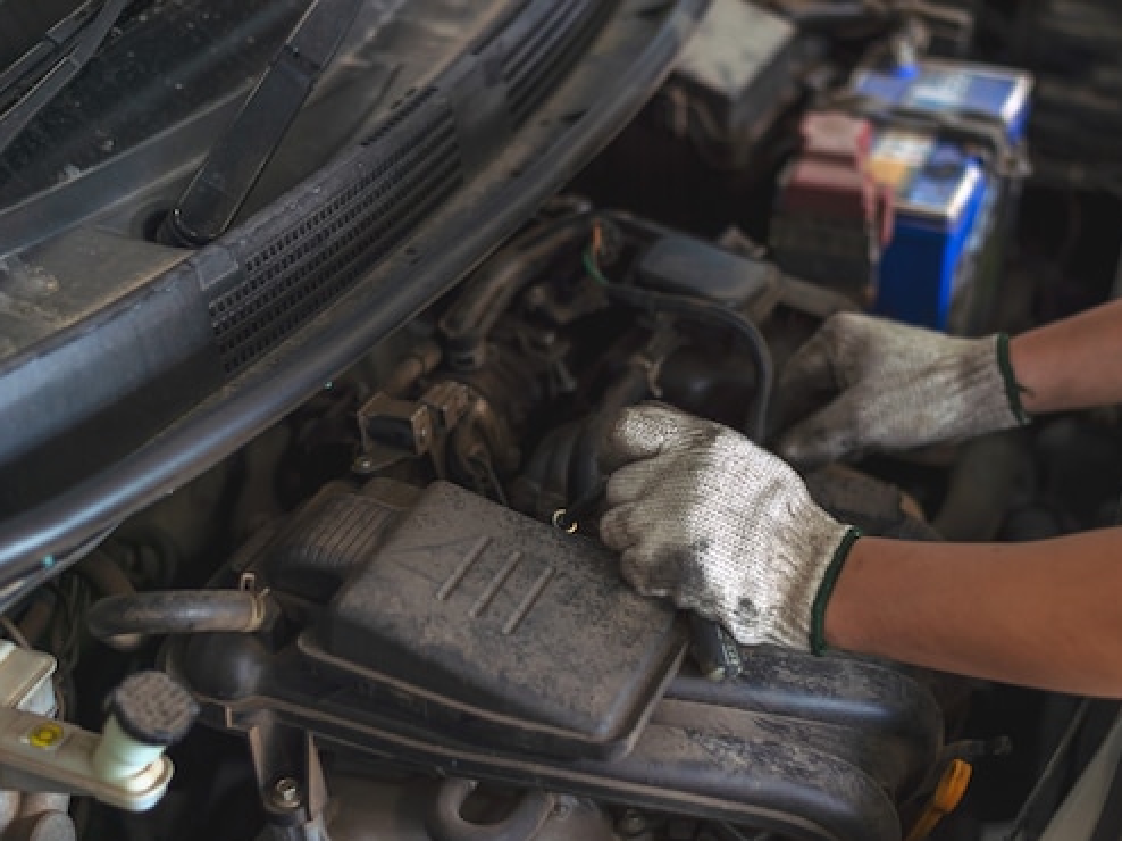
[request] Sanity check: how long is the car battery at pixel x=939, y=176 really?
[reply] About 0.22 m.
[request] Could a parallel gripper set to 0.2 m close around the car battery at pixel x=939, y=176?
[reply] Yes.
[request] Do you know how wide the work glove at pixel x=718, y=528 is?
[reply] About 0.10 m.
